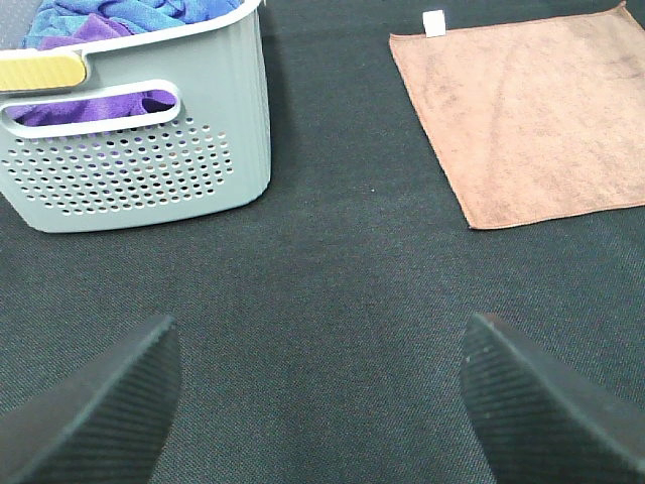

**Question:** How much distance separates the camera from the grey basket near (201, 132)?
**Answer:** 0.392 m

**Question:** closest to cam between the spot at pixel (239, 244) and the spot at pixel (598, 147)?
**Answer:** The spot at pixel (239, 244)

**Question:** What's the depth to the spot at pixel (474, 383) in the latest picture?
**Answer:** 0.114 m

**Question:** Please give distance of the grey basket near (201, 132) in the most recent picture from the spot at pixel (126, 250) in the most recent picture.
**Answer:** 0.140 m

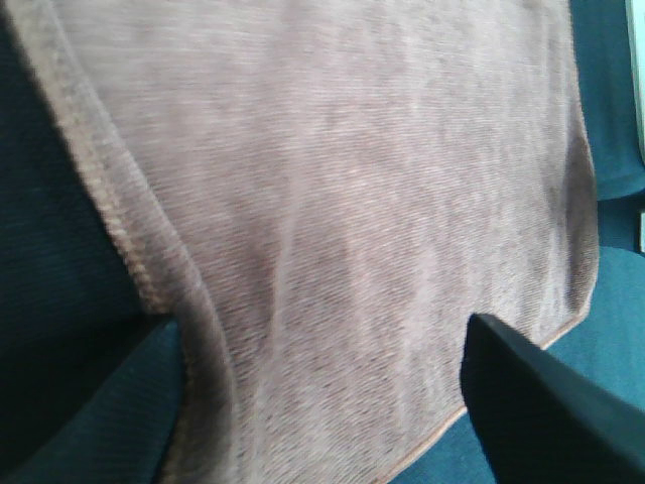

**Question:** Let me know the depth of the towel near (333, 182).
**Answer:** 0.168 m

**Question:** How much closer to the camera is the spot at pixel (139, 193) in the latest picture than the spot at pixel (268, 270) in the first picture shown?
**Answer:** 0.311 m

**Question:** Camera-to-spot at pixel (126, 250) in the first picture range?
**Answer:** 0.452 m

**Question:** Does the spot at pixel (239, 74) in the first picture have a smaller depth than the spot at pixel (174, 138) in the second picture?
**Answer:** No

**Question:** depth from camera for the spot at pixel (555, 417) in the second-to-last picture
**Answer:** 0.080 m

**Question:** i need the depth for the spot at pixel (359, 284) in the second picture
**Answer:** 0.175 m

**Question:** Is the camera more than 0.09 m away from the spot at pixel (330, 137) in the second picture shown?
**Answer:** Yes

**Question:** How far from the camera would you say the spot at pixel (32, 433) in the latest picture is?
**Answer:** 0.070 m

